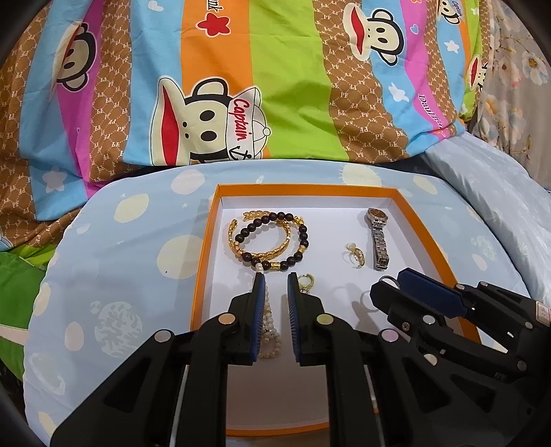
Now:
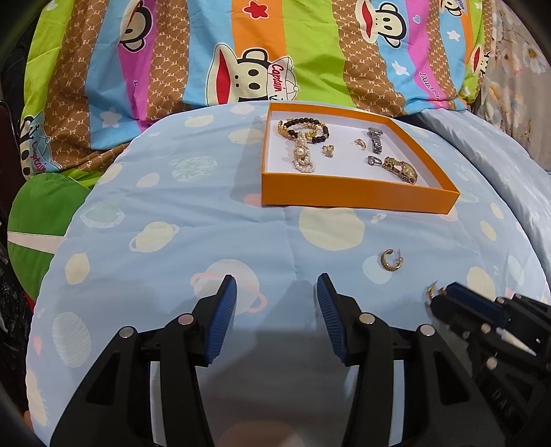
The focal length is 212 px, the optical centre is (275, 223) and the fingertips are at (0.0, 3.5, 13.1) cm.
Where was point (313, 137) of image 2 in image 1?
[281, 261]
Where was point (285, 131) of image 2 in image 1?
[237, 250]
